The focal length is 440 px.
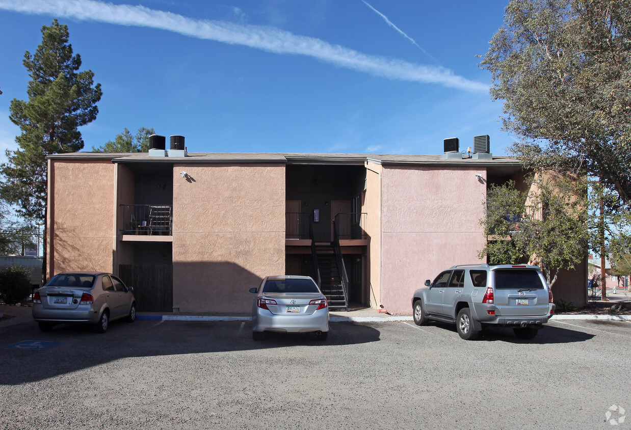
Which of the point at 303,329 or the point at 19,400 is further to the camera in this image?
the point at 303,329

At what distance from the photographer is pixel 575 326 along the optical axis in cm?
1212

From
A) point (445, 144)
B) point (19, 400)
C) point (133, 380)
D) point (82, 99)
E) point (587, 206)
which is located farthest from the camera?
point (82, 99)

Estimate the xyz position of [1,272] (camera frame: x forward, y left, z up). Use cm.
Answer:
(1591, 1130, -206)

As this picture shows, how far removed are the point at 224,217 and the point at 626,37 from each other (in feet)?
47.9

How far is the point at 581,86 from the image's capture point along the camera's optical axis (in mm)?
14273

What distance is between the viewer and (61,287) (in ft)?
32.2

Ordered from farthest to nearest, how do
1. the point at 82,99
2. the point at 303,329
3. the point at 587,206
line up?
the point at 82,99 → the point at 587,206 → the point at 303,329

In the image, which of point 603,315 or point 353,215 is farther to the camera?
point 353,215

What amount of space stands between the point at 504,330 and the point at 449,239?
4205 millimetres

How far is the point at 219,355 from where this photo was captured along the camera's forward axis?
7.79 m

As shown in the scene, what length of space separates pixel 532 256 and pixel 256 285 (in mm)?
9423

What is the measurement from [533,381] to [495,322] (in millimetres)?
2822

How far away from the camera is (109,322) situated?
37.4ft

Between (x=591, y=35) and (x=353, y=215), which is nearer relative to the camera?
(x=591, y=35)

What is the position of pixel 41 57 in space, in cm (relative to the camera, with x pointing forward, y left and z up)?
(2555, 1582, 908)

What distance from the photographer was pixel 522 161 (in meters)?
15.3

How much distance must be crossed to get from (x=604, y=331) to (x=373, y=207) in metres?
7.76

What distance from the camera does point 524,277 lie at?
30.9 feet

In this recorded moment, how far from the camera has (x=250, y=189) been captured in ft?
48.6

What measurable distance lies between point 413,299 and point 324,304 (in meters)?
4.24

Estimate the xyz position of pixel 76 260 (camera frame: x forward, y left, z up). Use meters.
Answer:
(15.04, 8.13, -1.55)

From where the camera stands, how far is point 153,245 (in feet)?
56.2
